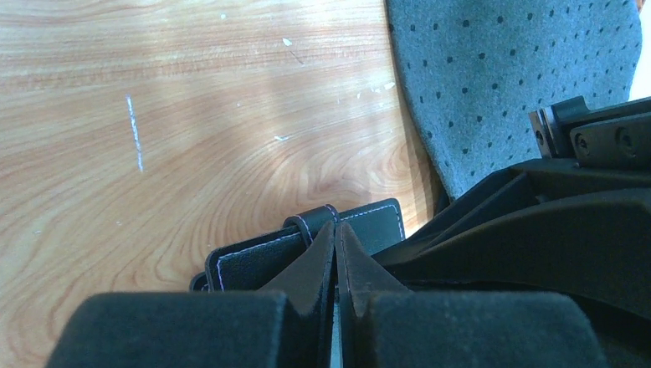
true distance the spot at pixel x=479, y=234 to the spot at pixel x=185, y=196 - 9.5 centimetres.
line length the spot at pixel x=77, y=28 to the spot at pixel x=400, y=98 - 15.3 centimetres.
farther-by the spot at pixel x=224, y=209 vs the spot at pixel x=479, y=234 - 4.3 centimetres.
